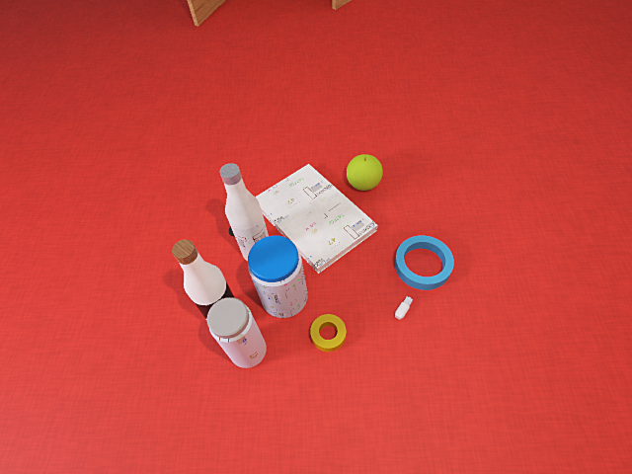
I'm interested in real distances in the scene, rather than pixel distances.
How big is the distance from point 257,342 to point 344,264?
0.783ft

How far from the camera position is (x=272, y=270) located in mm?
612

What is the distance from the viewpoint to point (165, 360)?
2.283ft

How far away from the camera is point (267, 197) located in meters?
0.861

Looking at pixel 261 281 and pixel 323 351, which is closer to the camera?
pixel 261 281

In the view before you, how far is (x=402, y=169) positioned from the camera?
0.908 m

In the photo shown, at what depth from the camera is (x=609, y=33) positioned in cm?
114.8

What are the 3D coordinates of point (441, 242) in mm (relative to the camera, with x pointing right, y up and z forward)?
(239, -10, 766)

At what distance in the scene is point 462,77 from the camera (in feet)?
3.535

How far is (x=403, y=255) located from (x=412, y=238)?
0.140ft

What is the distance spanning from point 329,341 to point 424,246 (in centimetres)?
26.5

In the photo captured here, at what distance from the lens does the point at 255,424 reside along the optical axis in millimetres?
631

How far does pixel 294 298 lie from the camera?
0.675m

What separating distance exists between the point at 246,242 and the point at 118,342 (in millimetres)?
289

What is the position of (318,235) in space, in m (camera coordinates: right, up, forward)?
(0.005, 0.003, 0.797)

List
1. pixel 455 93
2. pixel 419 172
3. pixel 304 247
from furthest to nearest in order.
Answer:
pixel 455 93, pixel 419 172, pixel 304 247

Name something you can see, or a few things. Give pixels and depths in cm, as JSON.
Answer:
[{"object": "jar", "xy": [236, 332], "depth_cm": 55.7}, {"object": "bottle", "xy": [242, 210], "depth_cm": 66.8}, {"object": "book", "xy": [315, 217], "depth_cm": 82.2}]
